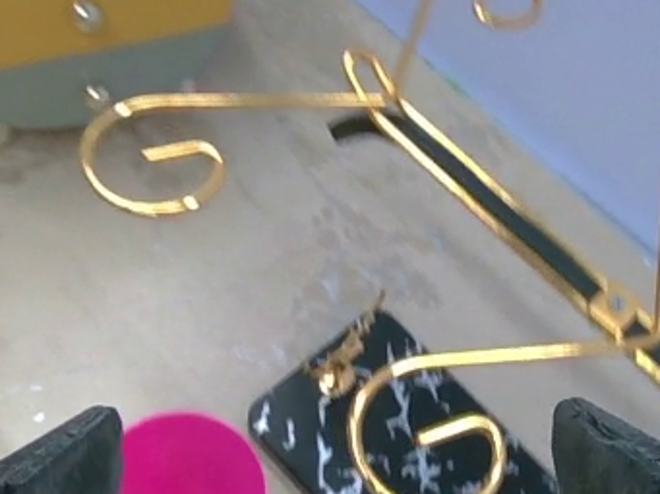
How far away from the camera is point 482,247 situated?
64.8cm

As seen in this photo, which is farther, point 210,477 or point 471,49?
point 471,49

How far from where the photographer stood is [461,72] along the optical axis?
74.6 cm

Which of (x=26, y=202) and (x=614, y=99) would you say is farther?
(x=614, y=99)

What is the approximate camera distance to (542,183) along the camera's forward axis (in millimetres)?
698

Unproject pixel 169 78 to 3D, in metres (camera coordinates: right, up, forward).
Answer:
(-0.128, 0.133, 0.624)

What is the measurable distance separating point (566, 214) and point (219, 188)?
0.306 m

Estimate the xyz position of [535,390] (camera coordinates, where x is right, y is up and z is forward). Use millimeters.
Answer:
(160, -111, 581)

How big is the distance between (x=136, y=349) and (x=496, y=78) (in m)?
0.413

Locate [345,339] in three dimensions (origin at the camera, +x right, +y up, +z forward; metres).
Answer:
(0.012, -0.070, 0.564)

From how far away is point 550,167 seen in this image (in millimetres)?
709

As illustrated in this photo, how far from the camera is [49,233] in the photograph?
1.943 ft

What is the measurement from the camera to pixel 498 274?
63.6 cm

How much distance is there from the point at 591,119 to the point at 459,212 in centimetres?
14.1

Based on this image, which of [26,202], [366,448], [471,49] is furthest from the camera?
[471,49]

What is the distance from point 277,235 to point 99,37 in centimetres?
19.6

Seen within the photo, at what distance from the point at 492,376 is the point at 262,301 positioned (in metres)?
0.188

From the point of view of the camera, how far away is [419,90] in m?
0.735

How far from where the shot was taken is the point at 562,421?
0.139 meters

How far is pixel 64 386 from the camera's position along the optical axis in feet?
1.738

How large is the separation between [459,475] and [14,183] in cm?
41.1

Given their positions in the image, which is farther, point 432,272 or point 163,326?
point 432,272

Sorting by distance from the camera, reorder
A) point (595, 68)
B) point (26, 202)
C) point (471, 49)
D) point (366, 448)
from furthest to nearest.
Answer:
point (471, 49), point (595, 68), point (26, 202), point (366, 448)
